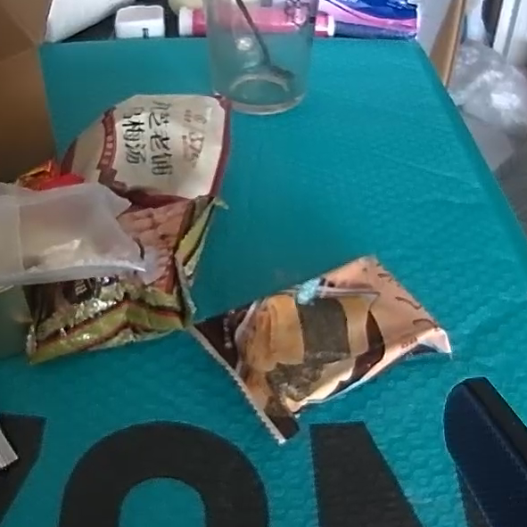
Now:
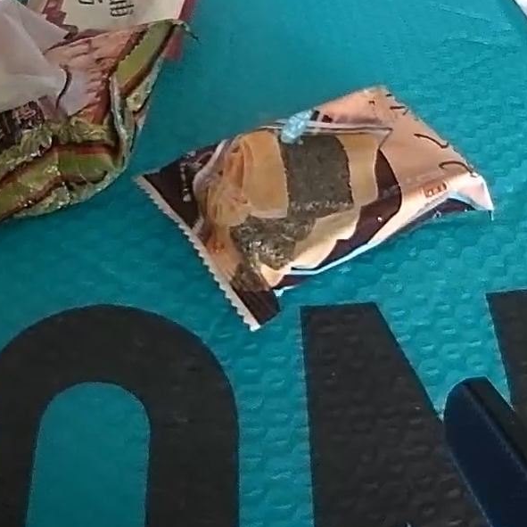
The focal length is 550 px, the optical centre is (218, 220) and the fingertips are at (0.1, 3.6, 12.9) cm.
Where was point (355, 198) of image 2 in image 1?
[351, 350]
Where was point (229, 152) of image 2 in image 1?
[259, 311]
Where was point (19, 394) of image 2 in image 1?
[100, 489]
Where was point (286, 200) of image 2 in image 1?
[302, 350]
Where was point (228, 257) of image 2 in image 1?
[262, 391]
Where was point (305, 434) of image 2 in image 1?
[315, 514]
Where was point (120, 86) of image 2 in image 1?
[181, 260]
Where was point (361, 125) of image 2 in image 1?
[356, 289]
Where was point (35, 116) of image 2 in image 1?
[113, 278]
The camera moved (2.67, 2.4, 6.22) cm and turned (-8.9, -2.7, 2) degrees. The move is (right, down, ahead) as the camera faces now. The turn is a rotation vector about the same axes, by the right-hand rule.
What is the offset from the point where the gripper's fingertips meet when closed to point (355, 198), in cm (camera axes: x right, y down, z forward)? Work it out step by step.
Match in image 1: (351, 350)
Lens distortion: too large to triangulate
Depth by eye ≈ 16.1 cm
Right of the camera = (x - centre x) × depth / focal length = (355 - 218) × 16.1 / 550 = 4.0 cm
Down from the camera = (y - centre y) × depth / focal length = (198 - 220) × 16.1 / 550 = -0.6 cm
From the fingertips = (right, down, depth) - fingertips = (4.0, -0.6, 16.1) - (0.1, 3.6, 12.9) = (3.9, -4.2, 3.2) cm
Between the fingers? no
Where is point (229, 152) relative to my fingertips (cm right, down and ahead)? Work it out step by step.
Match in image 1: (259, 311)
Lens distortion: small
Without the rotation = (259, 311) rotated by (8.9, 2.7, -2) degrees = (286, 223)
Parallax in y = 223 - 152 = 71 px
Pixels from centre = 223 - 220 = 3 px
Depth = (focal length × move down - pixels from centre × move ahead) / parallax = (550 × 2.4 - 3 × 6.22) / 71 = (1320 - 18.66) / 71 = 1301.34 / 71 = 18.3 cm
Right of the camera = (x - centre x) × depth / focal length = (229 - 218) × 18.3 / 550 = 0.4 cm
Down from the camera = (y - centre y) × depth / focal length = (152 - 220) × 18.3 / 550 = -2.3 cm
From the fingertips = (right, down, depth) - fingertips = (0.4, -2.3, 18.3) - (0.1, 3.6, 12.9) = (0.3, -5.9, 5.4) cm
Between the fingers? no
